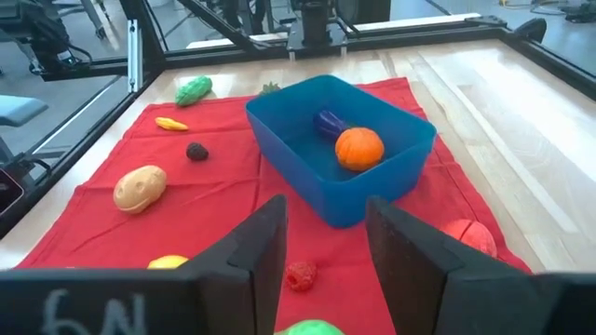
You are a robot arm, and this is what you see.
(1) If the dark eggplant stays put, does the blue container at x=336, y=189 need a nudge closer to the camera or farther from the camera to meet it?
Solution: farther
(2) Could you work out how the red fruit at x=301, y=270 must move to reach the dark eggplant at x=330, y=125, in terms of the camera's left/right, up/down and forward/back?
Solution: right by 4.0 cm / up by 13.6 cm / forward by 15.0 cm
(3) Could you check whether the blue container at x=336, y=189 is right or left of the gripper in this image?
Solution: right
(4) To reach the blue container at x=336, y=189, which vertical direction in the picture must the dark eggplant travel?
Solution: down
